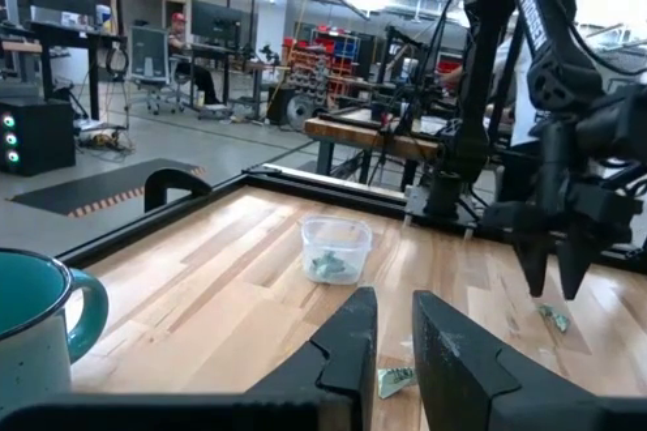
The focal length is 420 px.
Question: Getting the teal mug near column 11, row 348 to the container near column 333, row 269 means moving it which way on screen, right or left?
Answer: right

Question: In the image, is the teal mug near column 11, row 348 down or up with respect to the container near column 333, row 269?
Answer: down

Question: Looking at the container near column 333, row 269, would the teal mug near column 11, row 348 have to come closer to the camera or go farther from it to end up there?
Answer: farther

